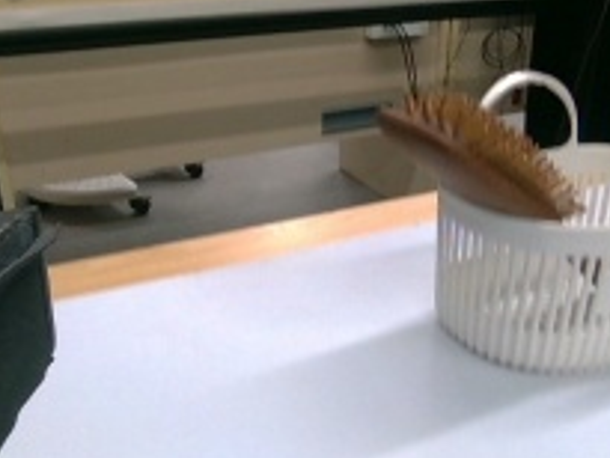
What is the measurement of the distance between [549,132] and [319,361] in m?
1.386

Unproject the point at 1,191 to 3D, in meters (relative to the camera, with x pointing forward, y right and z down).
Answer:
(1.398, -0.670, -0.083)

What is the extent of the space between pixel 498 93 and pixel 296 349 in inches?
8.16

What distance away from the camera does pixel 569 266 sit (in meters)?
0.354

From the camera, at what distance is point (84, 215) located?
79.65 inches

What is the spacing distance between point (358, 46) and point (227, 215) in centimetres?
69.6

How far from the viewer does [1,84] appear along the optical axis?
1318mm

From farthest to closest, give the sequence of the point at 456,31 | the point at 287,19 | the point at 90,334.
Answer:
the point at 456,31 > the point at 287,19 > the point at 90,334

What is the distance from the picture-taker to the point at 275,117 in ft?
5.316

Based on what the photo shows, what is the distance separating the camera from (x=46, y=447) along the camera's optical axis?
0.336m

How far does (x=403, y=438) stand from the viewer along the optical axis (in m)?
0.346

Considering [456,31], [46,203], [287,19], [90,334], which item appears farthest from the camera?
[46,203]

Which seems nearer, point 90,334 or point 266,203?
point 90,334

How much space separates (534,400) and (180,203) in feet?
5.968

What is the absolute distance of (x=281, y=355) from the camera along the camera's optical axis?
0.409 metres

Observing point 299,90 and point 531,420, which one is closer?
point 531,420

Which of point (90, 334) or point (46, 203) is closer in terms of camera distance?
point (90, 334)

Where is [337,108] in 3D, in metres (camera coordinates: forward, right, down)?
(1.685, 0.084, -0.318)

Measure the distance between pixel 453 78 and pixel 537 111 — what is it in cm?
27.1

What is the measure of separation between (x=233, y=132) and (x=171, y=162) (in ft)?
0.561

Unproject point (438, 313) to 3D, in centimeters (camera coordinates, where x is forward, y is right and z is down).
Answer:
(42.9, 8.7, 5.5)

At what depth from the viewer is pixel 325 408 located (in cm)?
36.5

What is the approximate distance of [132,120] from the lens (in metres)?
1.470
